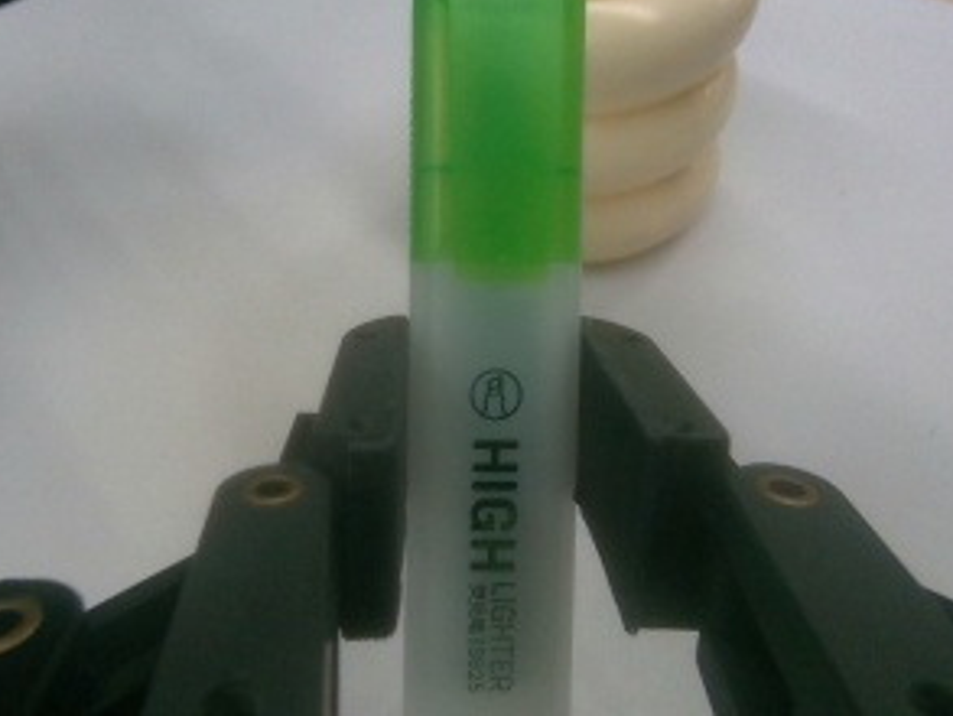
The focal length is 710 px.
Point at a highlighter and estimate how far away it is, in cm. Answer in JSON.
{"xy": [499, 14], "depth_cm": 8.0}
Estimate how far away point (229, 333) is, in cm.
26.3
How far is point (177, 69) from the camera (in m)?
0.39
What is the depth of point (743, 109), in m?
0.31
